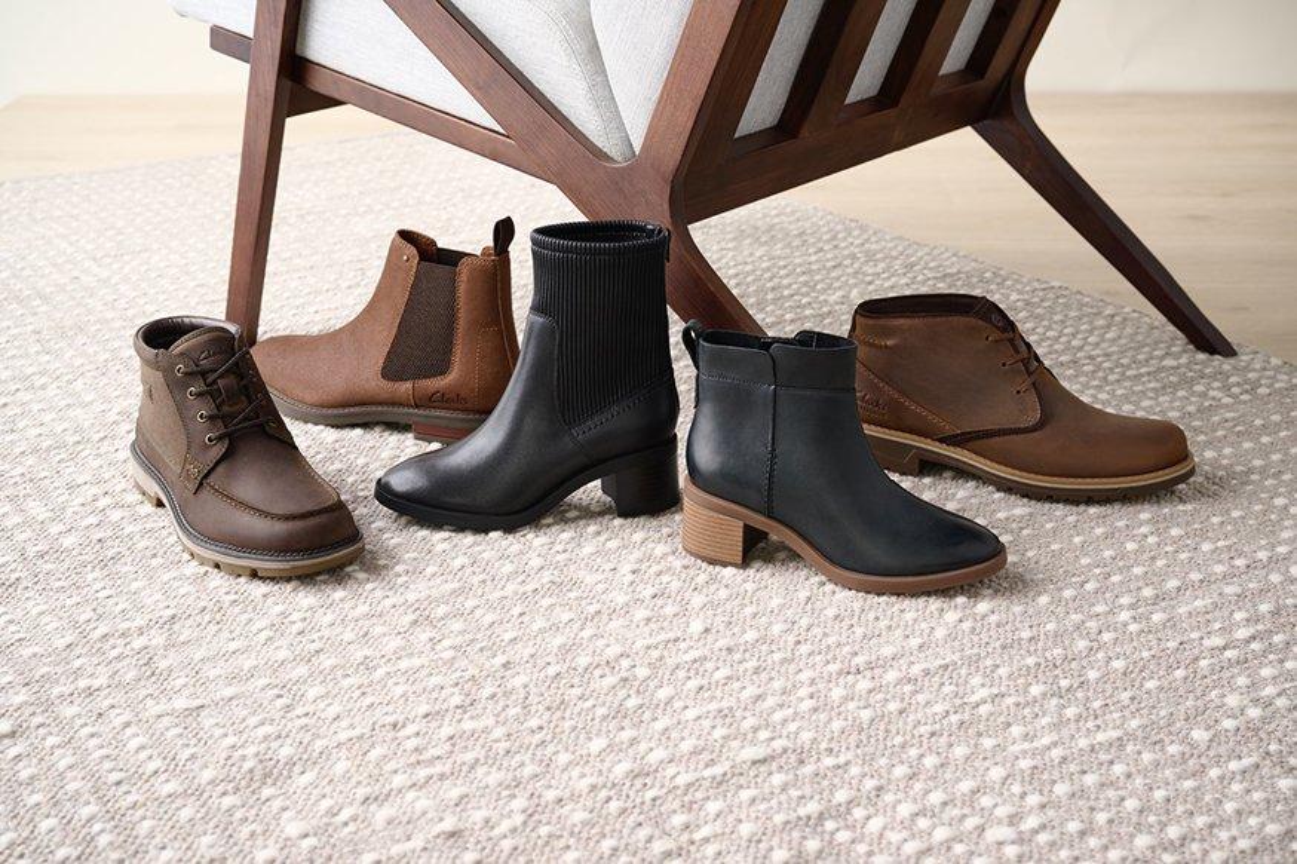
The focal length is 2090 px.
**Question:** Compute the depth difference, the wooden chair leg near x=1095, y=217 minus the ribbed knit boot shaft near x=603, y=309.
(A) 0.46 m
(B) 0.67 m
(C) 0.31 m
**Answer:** (A)

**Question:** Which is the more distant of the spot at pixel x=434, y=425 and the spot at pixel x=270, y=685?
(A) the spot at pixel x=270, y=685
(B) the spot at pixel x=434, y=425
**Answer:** (B)

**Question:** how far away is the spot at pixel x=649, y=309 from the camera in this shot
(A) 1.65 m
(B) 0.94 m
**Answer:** (A)

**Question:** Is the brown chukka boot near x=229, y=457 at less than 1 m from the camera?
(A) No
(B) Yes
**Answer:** (A)

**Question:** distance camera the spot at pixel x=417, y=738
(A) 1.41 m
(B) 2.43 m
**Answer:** (A)

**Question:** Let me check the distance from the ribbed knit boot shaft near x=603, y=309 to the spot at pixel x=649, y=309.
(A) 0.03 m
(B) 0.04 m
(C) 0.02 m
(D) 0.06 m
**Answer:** (B)

